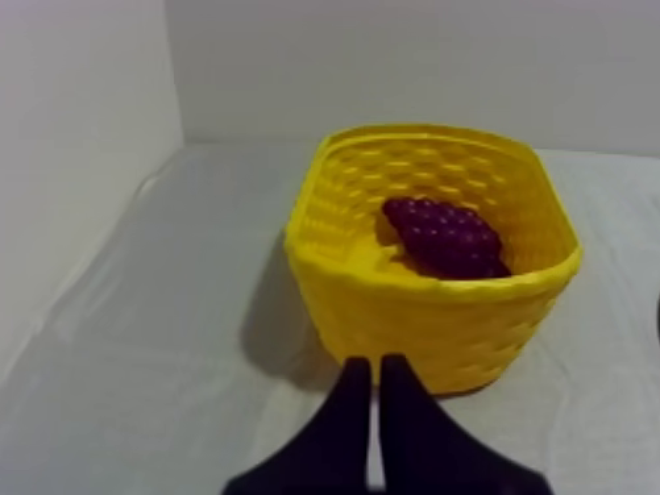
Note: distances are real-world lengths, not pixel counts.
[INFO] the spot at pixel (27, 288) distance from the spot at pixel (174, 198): 23.5cm
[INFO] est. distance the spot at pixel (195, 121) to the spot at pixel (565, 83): 52.5cm
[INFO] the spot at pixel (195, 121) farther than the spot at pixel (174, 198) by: 11.9cm
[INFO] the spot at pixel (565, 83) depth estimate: 59.5cm
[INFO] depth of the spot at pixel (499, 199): 43.1cm
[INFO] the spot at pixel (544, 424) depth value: 30.0cm
